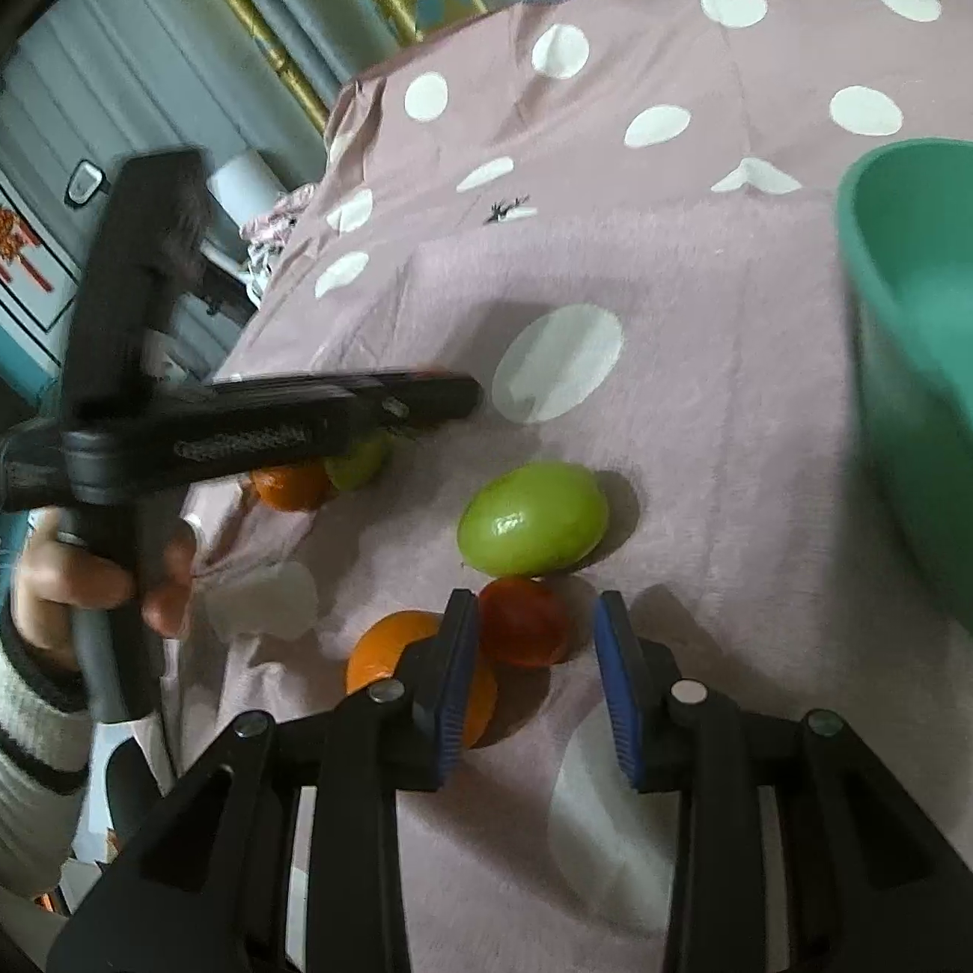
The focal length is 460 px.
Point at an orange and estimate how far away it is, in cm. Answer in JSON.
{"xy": [376, 653], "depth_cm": 12.0}
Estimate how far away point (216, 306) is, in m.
1.105
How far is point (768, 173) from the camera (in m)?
0.217
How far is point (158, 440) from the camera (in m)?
0.080
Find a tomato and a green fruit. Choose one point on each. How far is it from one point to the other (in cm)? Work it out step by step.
Tomato: pixel (526, 626), depth: about 12.2 cm
Green fruit: pixel (534, 522), depth: about 13.4 cm
Difference across the image: about 2.8 cm
Depth difference = 13.4 - 12.2 = 1.2 cm
Total distance = sqrt(difference across the image^2 + depth difference^2) = sqrt(2.8^2 + 1.2^2) = 3.0 cm
